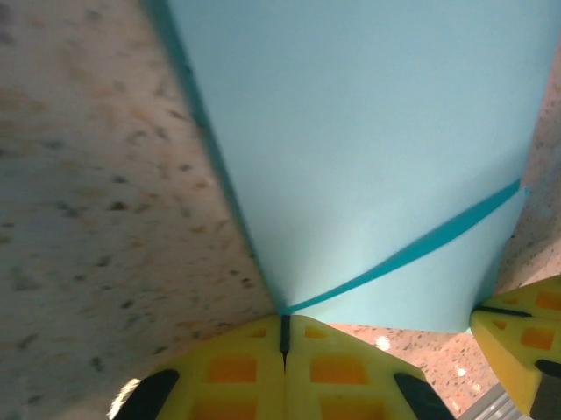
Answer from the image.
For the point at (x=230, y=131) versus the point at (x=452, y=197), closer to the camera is the point at (x=230, y=131).
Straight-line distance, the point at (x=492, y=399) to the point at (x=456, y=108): 24.0 cm.
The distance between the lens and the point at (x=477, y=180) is 11.3 cm.
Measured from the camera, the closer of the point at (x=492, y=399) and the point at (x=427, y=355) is the point at (x=427, y=355).
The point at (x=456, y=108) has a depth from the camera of 9.3 cm.
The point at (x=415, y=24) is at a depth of 7.5 cm.
